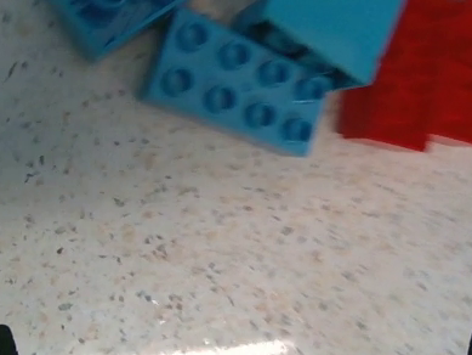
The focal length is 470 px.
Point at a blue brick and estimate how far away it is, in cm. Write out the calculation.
Location: (236, 83)
Edges: (222, 128), (255, 41)
Apparent span = √((255 - 222)² + (128 - 41)²) = 93 px
True span ≈ 3.2 cm
Distance from the camera = focal length × true span / apparent span = 470 × 3.2 / 93 = 16.2 cm
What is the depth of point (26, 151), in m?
0.157
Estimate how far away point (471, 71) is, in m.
0.201
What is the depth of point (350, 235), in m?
0.210
